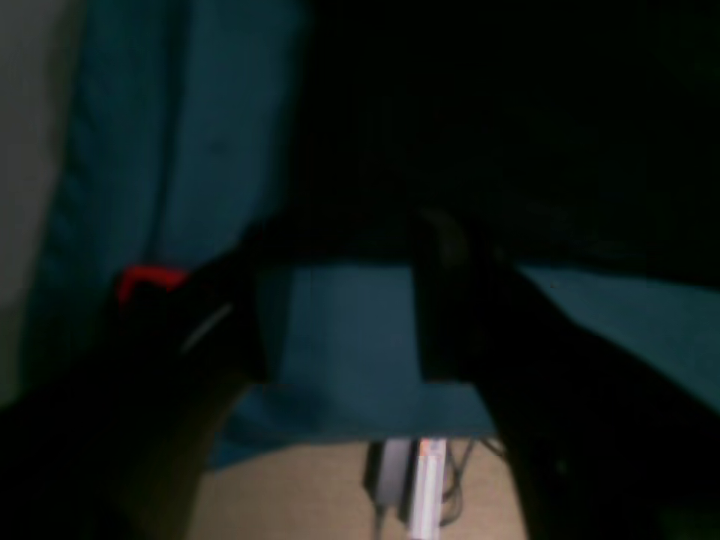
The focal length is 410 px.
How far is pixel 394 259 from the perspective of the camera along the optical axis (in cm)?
16.1

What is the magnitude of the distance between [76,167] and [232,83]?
0.063 m

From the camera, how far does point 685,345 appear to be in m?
0.179

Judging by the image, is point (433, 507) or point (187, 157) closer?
point (187, 157)

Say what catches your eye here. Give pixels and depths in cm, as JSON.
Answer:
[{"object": "T-shirt", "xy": [553, 112], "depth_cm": 17.5}]

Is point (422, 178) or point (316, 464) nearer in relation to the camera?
point (422, 178)

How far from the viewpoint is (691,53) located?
0.187 meters

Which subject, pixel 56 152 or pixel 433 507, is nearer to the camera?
pixel 56 152

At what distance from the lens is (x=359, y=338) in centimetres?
15.8

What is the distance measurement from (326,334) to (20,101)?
14.0 centimetres

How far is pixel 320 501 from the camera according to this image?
88.1 centimetres

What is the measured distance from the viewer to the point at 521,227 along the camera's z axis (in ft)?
0.557

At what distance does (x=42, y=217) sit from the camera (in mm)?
147

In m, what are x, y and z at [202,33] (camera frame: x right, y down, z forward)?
(-0.059, -0.090, 0.156)

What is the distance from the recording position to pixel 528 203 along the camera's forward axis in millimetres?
171

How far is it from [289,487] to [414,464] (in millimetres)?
275

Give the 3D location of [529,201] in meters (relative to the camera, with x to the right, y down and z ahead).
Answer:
(0.072, -0.029, 0.171)

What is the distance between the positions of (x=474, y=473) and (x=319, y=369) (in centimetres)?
95.8
